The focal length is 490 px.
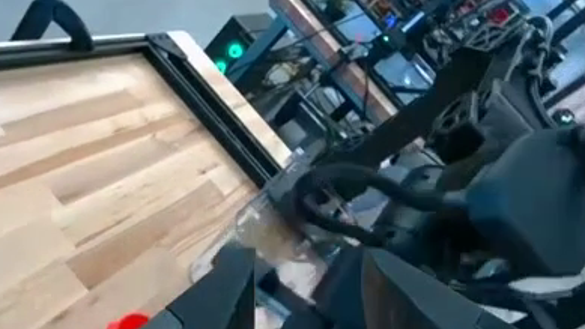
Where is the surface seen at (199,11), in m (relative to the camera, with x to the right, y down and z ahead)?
(-0.649, -1.057, 3.389)

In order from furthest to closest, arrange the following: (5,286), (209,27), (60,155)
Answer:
1. (209,27)
2. (60,155)
3. (5,286)

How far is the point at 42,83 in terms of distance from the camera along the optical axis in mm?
601

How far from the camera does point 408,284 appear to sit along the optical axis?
0.086 m

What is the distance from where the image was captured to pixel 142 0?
9.611ft

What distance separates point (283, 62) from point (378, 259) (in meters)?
2.369

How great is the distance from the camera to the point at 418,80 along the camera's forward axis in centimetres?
207.8

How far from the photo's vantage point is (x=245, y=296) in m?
0.082

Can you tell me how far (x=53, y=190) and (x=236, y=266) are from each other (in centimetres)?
48.7

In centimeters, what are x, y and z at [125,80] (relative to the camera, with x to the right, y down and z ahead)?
(-25.4, -12.7, 73.3)

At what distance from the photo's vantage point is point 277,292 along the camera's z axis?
0.964ft

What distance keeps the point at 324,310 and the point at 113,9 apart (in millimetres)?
2724

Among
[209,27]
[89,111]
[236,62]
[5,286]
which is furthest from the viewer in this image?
[209,27]

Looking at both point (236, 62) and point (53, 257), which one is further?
point (236, 62)

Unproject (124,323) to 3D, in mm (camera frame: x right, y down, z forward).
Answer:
(-154, 145, 431)

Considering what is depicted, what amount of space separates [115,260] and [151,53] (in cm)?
42.3

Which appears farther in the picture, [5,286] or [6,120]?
[6,120]

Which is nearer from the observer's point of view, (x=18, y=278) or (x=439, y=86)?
(x=18, y=278)

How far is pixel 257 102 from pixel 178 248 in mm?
1970

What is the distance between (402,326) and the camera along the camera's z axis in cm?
8.1

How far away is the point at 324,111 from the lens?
2541mm

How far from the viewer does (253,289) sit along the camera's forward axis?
0.089 m

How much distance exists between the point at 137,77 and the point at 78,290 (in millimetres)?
402
